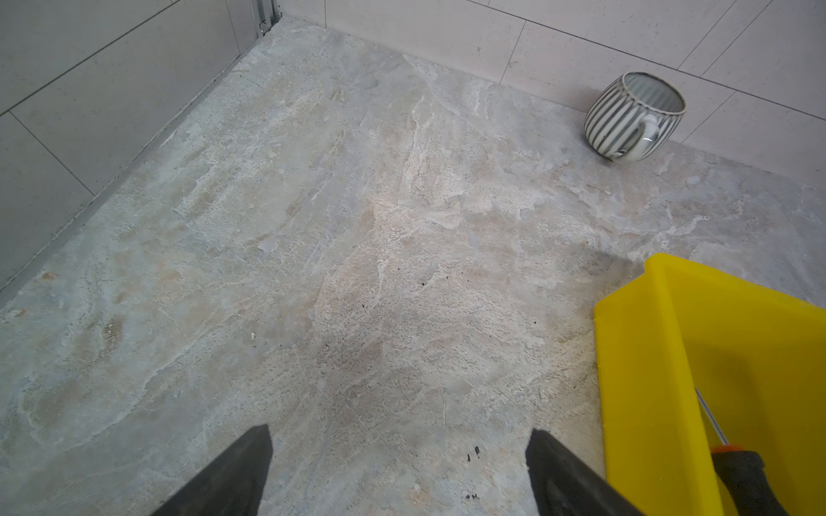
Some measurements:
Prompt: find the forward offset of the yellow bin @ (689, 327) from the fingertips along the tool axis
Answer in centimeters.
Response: 14.8 cm

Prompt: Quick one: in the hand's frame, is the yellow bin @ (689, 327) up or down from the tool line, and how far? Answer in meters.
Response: 0.074 m down

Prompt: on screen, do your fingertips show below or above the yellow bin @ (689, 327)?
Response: below

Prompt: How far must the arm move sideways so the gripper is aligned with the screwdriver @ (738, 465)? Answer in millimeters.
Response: 235 mm to the right

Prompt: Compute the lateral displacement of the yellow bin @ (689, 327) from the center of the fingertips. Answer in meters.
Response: 0.264 m to the right

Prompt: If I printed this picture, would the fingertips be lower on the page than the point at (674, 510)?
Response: no

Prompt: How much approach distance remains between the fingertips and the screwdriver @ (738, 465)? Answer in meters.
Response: 0.058 m

